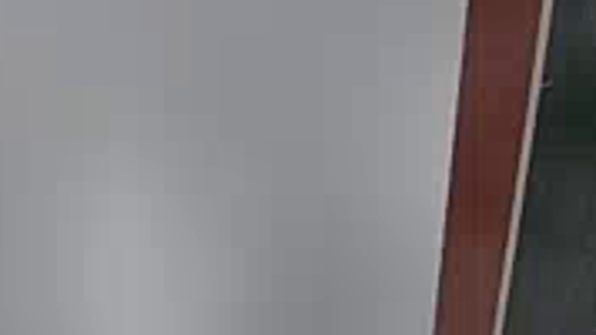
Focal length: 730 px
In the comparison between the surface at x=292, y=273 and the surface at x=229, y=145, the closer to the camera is the surface at x=229, y=145.
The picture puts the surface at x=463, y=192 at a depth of 2721mm.
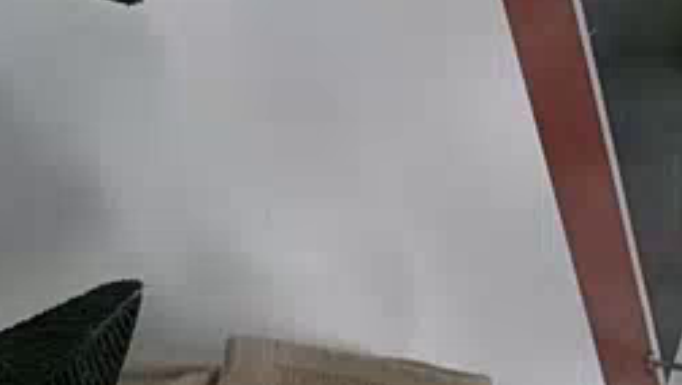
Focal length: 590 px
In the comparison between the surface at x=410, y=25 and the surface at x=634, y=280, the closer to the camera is the surface at x=410, y=25.
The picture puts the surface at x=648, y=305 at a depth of 3126mm.
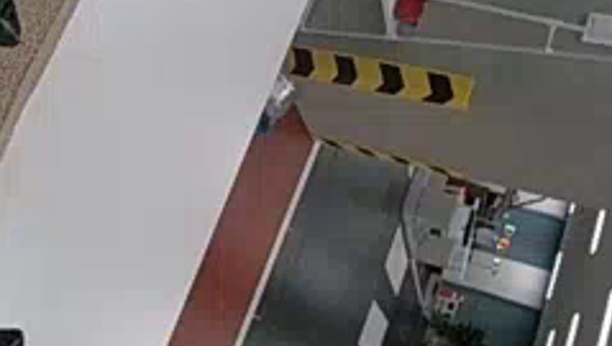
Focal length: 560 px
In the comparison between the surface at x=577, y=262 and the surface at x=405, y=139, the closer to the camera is the surface at x=405, y=139.
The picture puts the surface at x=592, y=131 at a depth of 2075mm.
